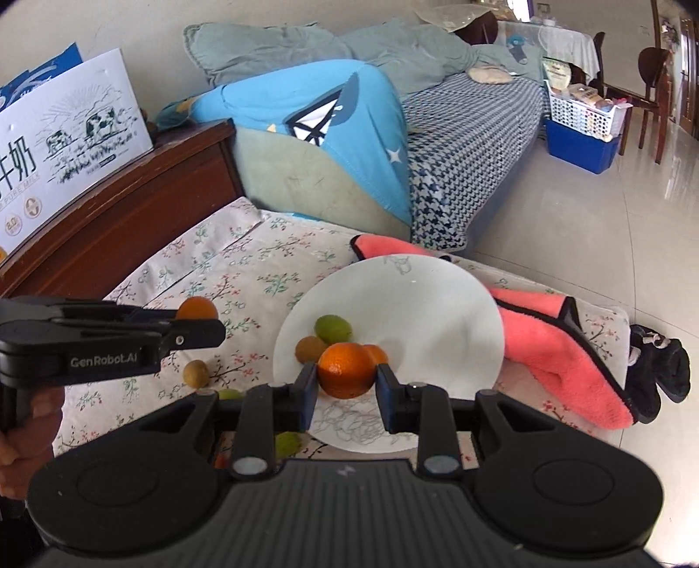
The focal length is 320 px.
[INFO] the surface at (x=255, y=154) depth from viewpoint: 49 cm
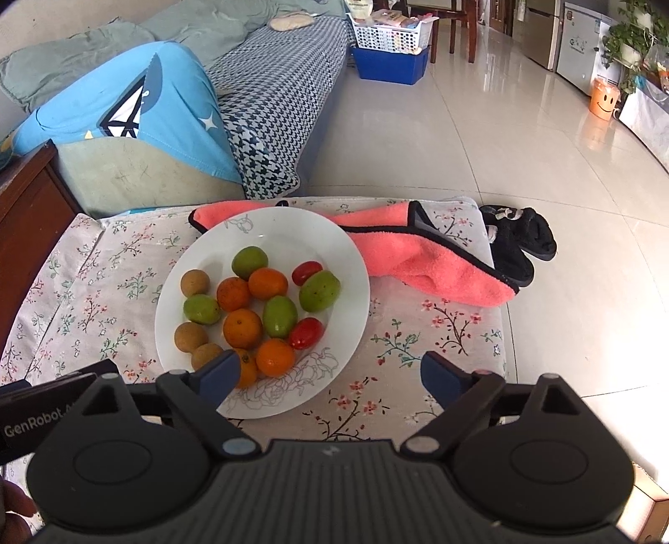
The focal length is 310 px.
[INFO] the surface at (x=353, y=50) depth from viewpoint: 132 cm
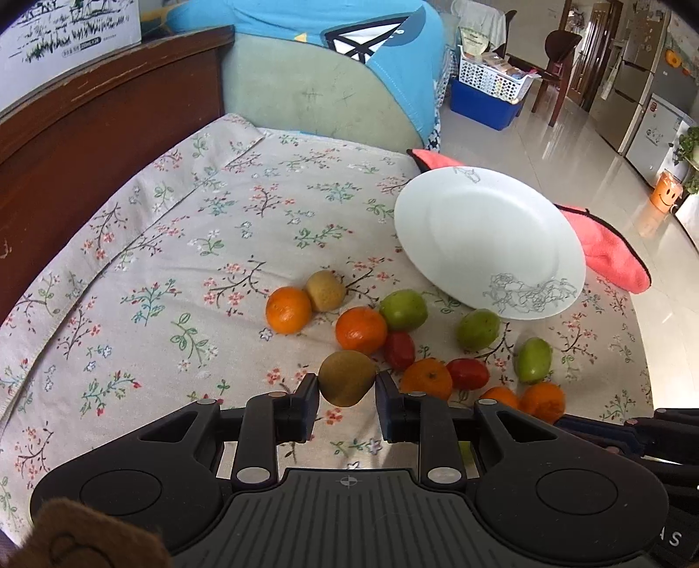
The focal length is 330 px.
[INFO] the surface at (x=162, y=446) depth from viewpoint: 7 cm
